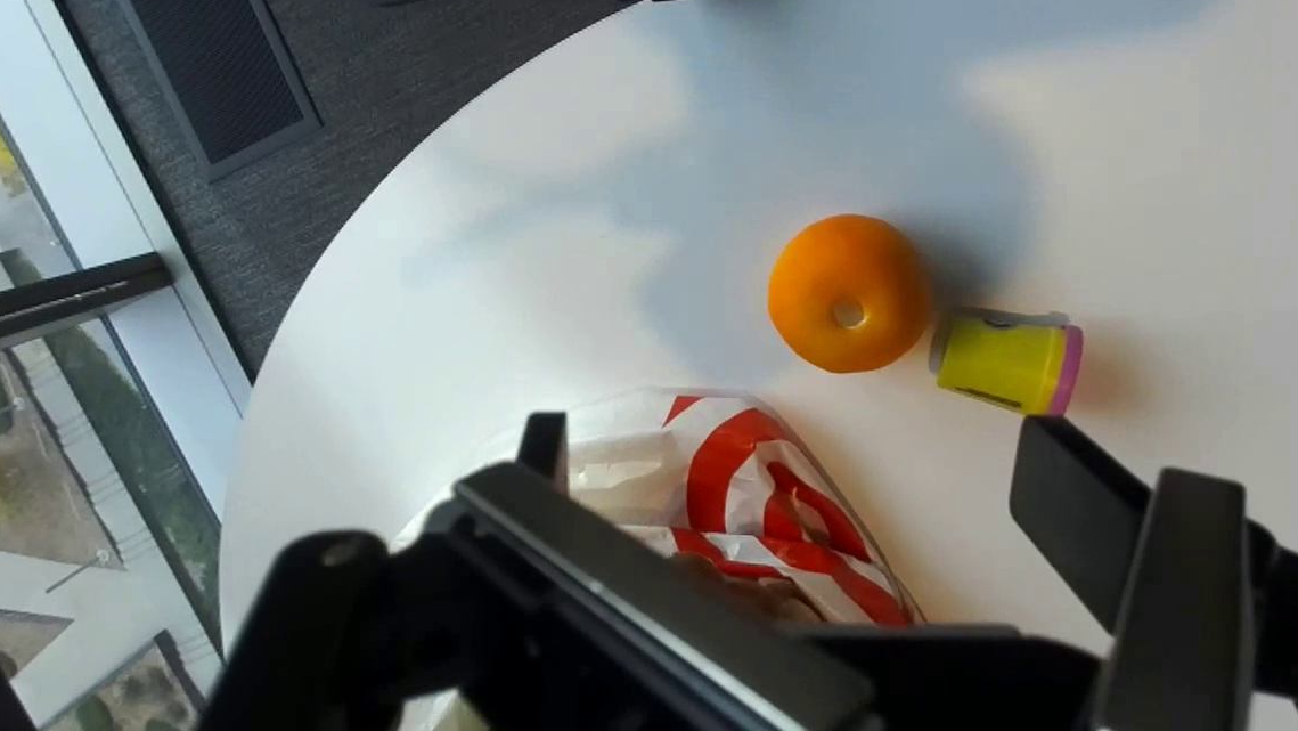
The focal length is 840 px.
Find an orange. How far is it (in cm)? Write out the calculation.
Location: (850, 292)
Opposite edges: (768, 293), (929, 293)
Apparent size = 929 - 768 = 161 px
True size ≈ 7.3 cm
Depth = focal length × true size / apparent size = 840 × 7.3 / 161 = 38.1 cm
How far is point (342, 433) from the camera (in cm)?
54.2
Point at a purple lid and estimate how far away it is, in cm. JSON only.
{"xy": [1069, 371], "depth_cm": 36.4}
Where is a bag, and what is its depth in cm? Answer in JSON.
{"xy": [741, 468], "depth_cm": 41.5}
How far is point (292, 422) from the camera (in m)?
0.550
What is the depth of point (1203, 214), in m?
0.382
